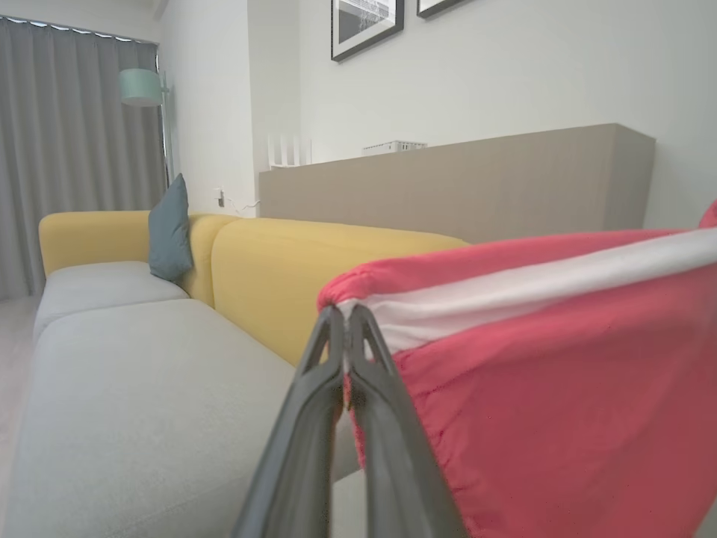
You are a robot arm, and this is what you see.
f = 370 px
Where along the depth axis is point (x=59, y=240), counting from the camera in m? Answer in JSON.
=> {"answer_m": 2.144}
Check: point (x=379, y=379) nearer than 0.035 m to camera? Answer in JSON.
=> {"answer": false}
Find the real distance, not the image one, between point (x=66, y=331) and point (x=681, y=39). [m] Answer in JSON.
=> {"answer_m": 1.705}
I'd like to know the distance between point (x=59, y=240) and point (x=379, y=379). [m] Answer in JSON.
=> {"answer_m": 2.784}
what is distance of point (x=66, y=331) to the camera
[m] Answer in JSON.
=> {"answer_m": 1.037}
Determine whether point (x=358, y=144) is positioned at a distance of less than 3 m from the camera. Answer in JSON.
=> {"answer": true}
